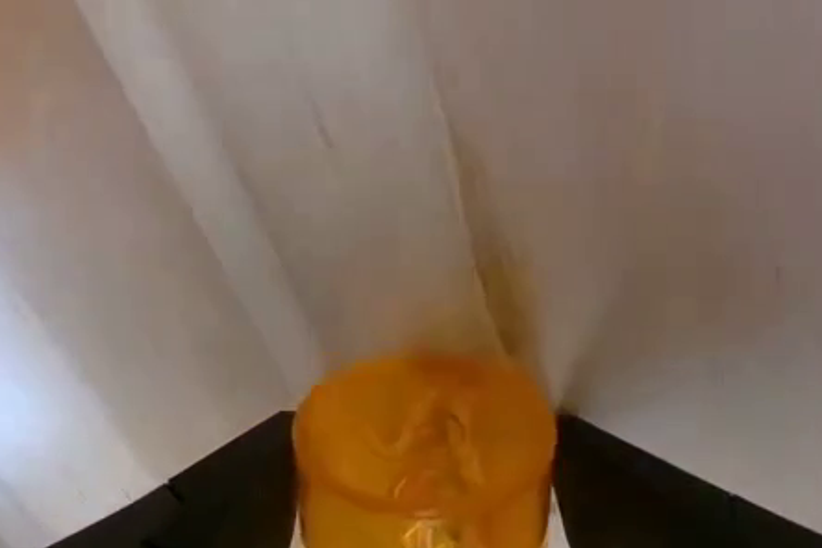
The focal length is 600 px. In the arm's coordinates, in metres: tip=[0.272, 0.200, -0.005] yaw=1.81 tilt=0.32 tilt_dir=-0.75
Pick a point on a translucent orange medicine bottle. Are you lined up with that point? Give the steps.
Translucent orange medicine bottle: pixel (426, 428)
Going straight down, the gripper lands at: (431, 444)
Offset right in the image ≈ 0.002 m
Offset up in the image ≈ 0.016 m
Image right, in the arm's axes = (cos(yaw), sin(yaw)) = (cos(1.81), sin(1.81)) = (-0.237, 0.972)
Image up, in the arm's axes = (-sin(yaw), cos(yaw)) = (-0.972, -0.237)
Move = offset right × image right + offset up × image up = 0.002 × (-0.237, 0.972) + 0.016 × (-0.972, -0.237) = (-0.016, -0.002) m
Goal = tip + move = (0.272, 0.200) + (-0.016, -0.002) = (0.256, 0.198) m
Length of the move = √((-0.016)² + (-0.002)²) = 0.016 m
Lined up (within 0.02 m)? 0.016 < 0.02, so yes
